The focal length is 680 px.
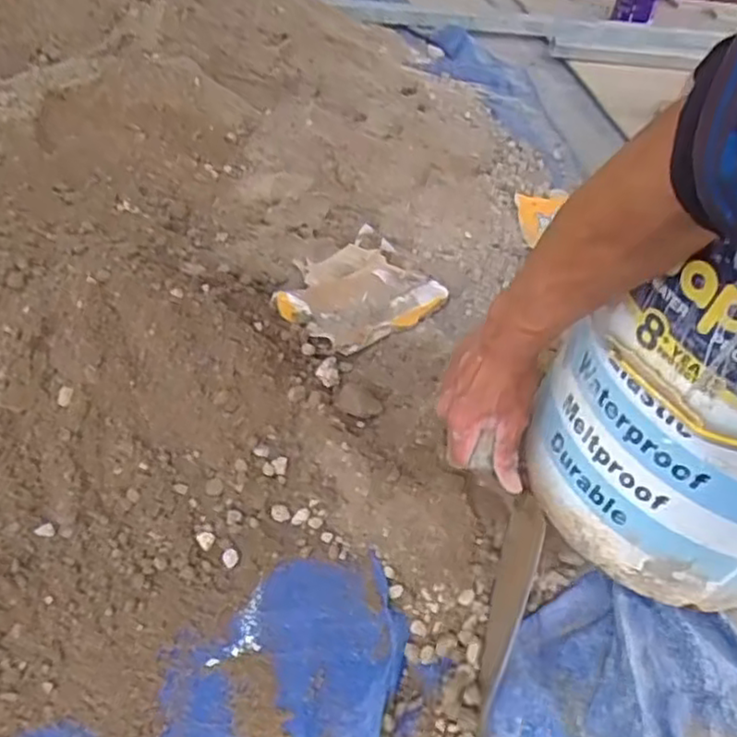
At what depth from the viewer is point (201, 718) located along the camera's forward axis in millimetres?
500

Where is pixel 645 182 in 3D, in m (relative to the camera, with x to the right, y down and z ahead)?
(0.144, -0.097, 0.354)

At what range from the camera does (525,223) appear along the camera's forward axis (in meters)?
1.048

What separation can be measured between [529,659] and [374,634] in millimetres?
127

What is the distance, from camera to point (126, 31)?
0.978 metres

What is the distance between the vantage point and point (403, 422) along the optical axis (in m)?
0.691

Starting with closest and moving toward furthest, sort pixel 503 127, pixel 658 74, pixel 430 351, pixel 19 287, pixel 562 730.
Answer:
1. pixel 562 730
2. pixel 19 287
3. pixel 430 351
4. pixel 503 127
5. pixel 658 74

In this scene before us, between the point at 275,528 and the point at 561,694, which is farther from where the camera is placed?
the point at 275,528

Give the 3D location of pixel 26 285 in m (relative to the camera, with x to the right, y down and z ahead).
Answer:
(-0.307, -0.074, 0.612)

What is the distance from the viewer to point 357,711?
0.513 m

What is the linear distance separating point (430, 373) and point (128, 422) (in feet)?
1.049

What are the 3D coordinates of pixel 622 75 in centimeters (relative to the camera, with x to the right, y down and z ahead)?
(58.5, -67.6, 157.0)

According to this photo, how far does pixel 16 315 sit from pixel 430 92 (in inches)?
37.70

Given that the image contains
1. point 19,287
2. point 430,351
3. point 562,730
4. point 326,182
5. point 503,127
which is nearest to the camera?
point 562,730

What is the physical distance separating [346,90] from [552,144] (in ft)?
1.296

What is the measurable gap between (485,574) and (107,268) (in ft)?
1.432

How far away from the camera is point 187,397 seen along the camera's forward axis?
2.068ft

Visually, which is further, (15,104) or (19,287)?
(15,104)

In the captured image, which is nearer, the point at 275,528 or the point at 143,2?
the point at 275,528

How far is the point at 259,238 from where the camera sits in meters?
0.890

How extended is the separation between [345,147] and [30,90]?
415 mm

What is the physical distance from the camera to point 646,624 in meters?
0.581

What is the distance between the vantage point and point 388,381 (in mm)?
736
